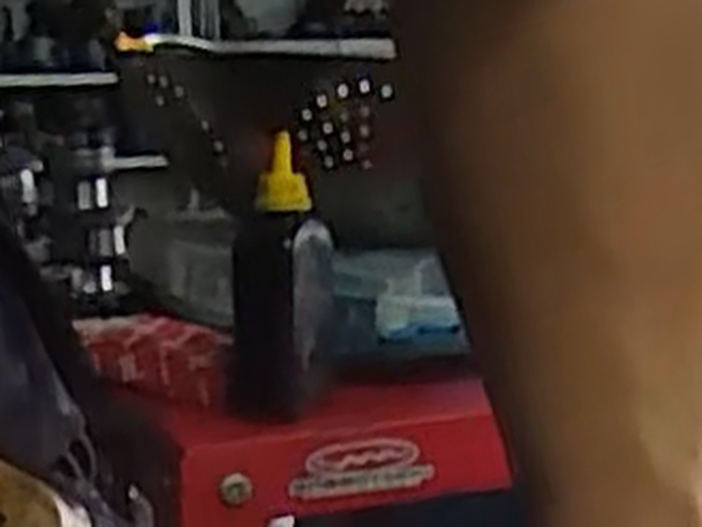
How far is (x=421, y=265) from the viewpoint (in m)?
0.79

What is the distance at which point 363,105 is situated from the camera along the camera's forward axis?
73.8cm

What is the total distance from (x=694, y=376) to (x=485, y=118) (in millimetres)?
85

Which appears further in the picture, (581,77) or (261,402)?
(261,402)

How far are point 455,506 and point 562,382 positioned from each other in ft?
2.96

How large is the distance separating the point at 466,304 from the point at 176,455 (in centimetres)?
28.6

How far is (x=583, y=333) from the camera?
372mm

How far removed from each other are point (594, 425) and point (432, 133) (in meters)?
0.09

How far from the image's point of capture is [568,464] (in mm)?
379

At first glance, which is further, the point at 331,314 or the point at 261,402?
the point at 331,314

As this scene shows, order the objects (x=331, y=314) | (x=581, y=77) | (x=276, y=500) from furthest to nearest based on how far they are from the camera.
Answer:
1. (x=331, y=314)
2. (x=276, y=500)
3. (x=581, y=77)

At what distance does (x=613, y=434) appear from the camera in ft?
1.22

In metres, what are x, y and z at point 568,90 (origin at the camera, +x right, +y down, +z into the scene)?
(0.054, -0.042, 0.367)

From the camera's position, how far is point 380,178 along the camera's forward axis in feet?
2.58

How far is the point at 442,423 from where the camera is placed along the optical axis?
0.71m

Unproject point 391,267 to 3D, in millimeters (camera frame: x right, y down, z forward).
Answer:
(22, 2, 783)

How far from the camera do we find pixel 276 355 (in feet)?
2.27

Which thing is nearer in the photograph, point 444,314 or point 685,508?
point 685,508

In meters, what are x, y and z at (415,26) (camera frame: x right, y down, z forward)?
(0.017, -0.062, 0.392)

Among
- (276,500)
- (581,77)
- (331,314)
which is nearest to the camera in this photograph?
(581,77)

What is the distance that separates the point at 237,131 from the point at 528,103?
0.44 m

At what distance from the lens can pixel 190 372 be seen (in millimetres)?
728

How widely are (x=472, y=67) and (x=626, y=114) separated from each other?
4.1 cm
